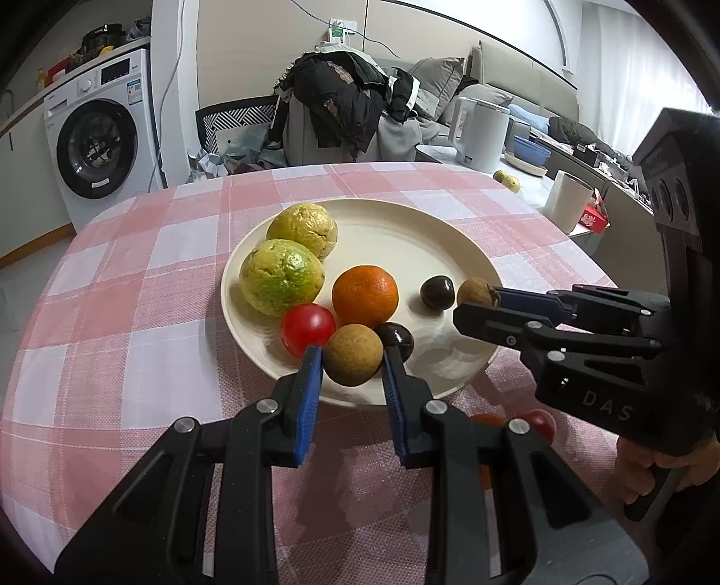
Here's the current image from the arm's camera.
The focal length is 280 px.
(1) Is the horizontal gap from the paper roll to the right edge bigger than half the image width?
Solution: No
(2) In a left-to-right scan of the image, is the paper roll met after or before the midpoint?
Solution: After
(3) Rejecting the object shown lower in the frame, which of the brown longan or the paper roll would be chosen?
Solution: The paper roll
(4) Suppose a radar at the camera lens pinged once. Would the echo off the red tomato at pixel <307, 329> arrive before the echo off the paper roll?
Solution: Yes
